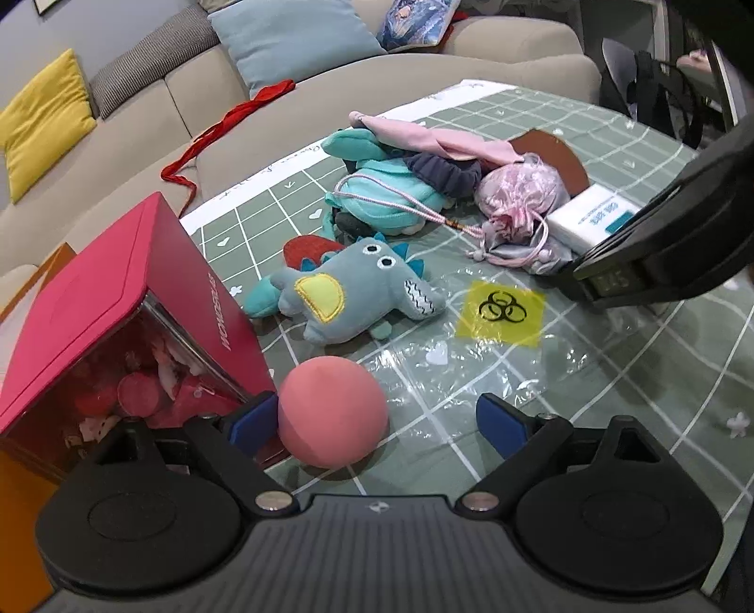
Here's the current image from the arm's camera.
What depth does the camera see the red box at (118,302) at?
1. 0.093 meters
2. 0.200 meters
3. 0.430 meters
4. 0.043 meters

1.

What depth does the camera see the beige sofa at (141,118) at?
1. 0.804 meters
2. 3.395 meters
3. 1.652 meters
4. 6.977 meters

1.

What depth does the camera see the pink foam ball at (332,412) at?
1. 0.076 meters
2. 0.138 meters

2.

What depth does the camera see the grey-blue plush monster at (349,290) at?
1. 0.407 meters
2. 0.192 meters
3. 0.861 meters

2.

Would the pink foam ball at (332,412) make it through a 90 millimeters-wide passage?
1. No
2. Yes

2.

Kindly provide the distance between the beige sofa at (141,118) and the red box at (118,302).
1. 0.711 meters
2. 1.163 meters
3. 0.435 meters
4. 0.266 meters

2.

